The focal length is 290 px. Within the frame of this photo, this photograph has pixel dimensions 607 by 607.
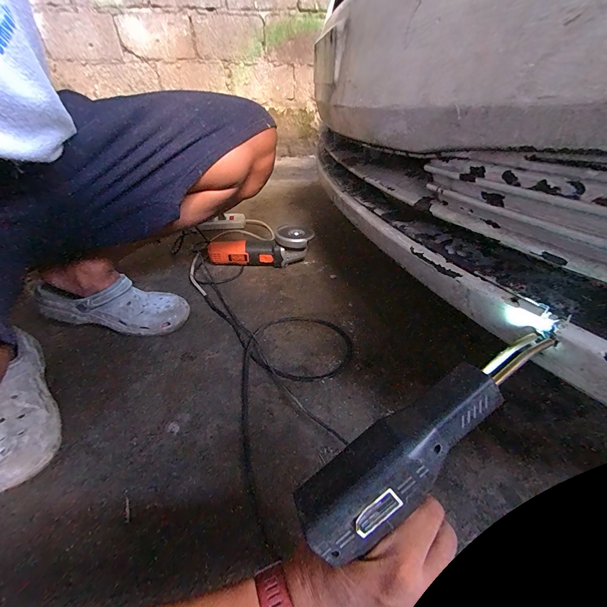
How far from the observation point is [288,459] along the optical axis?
40.4 cm

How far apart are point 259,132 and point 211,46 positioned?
1.861 metres

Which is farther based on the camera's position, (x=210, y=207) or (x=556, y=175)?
(x=210, y=207)

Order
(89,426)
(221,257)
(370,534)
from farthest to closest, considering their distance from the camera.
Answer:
(221,257) → (89,426) → (370,534)

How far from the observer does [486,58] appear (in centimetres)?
20.3

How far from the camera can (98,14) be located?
5.121 ft

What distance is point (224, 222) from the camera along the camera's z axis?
39.76 inches

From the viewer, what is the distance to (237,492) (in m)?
0.369

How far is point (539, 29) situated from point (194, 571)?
522mm

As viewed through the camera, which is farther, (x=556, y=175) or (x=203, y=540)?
(x=203, y=540)

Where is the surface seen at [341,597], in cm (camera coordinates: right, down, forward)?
(2.5, 19.2, 18.9)

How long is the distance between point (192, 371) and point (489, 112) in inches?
20.80

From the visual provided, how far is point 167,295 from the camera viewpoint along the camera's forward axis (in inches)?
25.15

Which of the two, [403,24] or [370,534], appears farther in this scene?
[403,24]

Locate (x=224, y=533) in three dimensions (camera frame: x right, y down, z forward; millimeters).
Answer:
(-91, 263, 332)

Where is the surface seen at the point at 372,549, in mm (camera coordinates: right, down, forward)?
(47, 167, 197)

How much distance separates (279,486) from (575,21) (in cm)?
48.0

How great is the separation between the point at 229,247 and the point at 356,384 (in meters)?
0.490

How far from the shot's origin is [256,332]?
0.592 meters

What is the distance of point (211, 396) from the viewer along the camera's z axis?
48.3cm

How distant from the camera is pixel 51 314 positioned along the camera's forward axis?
1.819ft

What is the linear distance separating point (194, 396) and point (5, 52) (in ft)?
1.420

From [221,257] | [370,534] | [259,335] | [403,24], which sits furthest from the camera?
[221,257]
